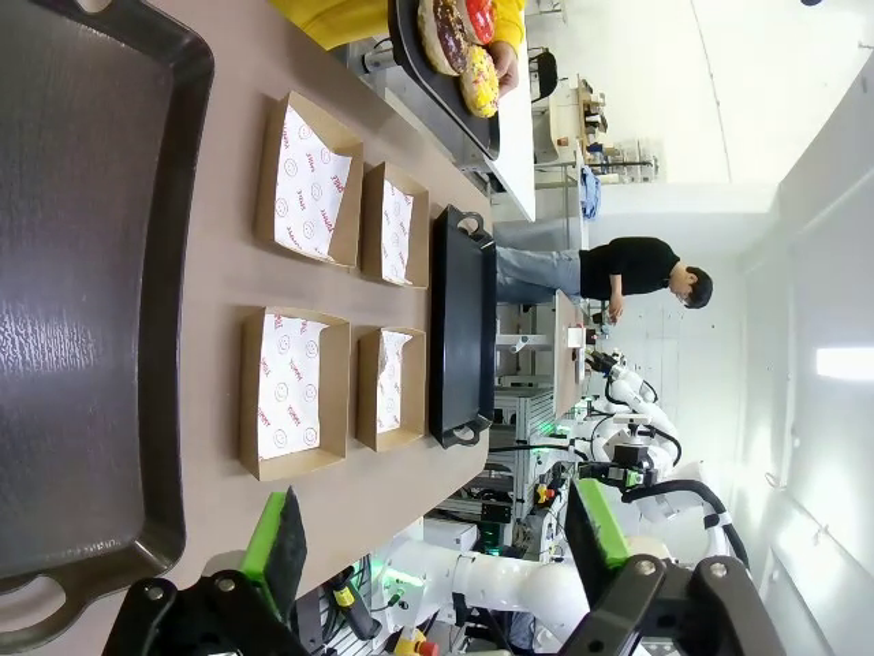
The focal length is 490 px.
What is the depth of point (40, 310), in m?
0.224
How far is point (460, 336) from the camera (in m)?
0.878
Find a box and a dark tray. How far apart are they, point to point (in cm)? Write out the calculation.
Box: pixel (335, 338), depth ≈ 49.9 cm
Dark tray: pixel (104, 94), depth ≈ 25.0 cm
Gap in the image plane ≈ 20.3 cm
Depth gap = 49.9 − 25.0 = 24.9 cm
Total distance = √(gap in the image plane² + depth gap²) = √(20.3² + 24.9²) = 32.1 cm
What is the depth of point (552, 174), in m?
4.134
